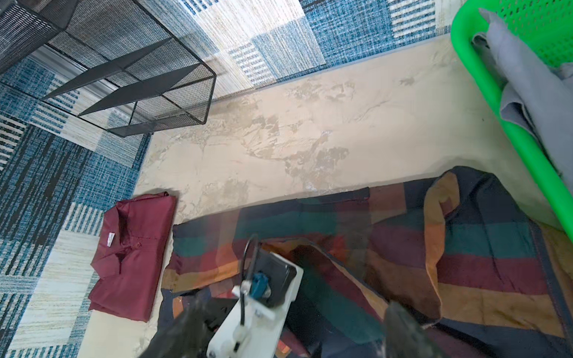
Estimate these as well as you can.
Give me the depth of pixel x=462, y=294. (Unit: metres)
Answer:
Roughly 0.284 metres
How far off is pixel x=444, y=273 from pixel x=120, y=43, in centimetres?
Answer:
Roughly 75.5 centimetres
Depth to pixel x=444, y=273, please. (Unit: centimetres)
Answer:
Roughly 30.0 centimetres
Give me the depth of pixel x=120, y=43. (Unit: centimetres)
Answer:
Roughly 58.5 centimetres
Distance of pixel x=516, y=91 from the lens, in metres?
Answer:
Roughly 0.226 metres
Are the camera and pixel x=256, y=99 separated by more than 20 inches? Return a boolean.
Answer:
True
